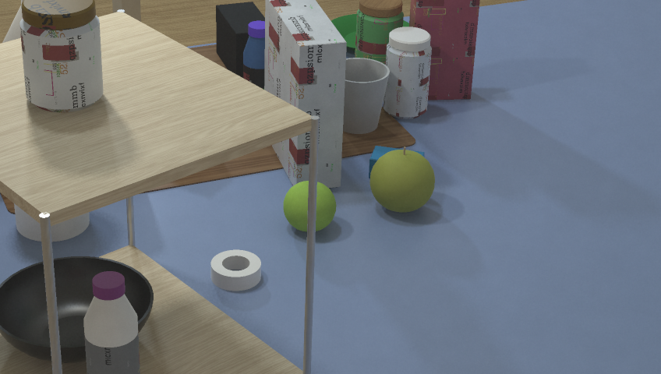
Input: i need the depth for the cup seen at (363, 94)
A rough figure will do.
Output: 184 centimetres
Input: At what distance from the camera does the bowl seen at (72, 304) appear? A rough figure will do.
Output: 147 centimetres
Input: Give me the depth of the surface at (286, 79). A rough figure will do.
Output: 172 centimetres
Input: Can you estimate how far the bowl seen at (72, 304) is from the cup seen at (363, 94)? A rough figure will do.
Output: 56 centimetres
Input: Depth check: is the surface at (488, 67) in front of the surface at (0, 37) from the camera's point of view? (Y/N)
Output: Y
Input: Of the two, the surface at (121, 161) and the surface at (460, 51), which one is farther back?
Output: The surface at (460, 51)
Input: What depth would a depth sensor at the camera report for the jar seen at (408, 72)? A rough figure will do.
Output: 188 centimetres
